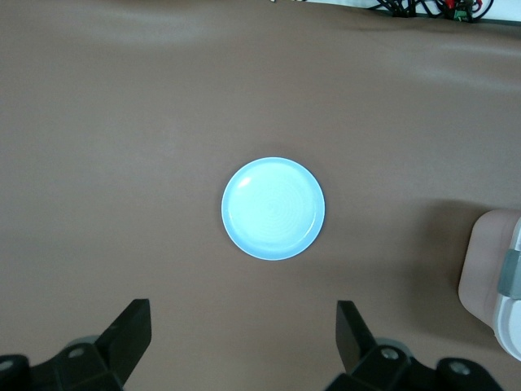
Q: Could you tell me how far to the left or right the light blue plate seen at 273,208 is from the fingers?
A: right: 2.9 centimeters
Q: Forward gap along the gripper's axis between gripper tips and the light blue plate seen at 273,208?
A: 42.0 centimeters
